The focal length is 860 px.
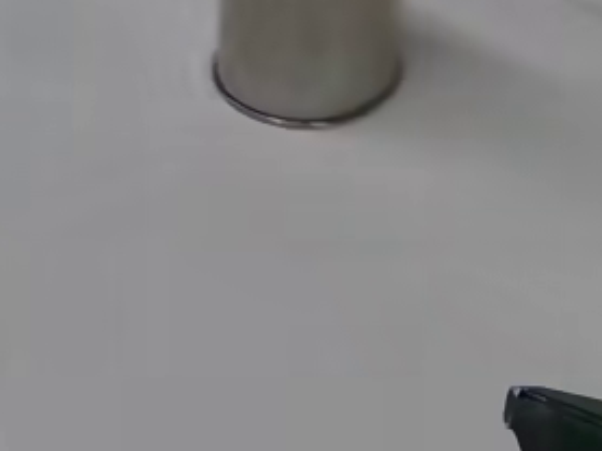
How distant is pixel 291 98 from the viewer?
281mm

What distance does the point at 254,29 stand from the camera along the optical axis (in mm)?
276

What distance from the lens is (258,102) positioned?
11.17 inches

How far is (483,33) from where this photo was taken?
1.025ft

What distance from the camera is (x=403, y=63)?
30.0 cm

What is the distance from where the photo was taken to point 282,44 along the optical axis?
276 millimetres

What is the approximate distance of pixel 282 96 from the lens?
0.281 metres
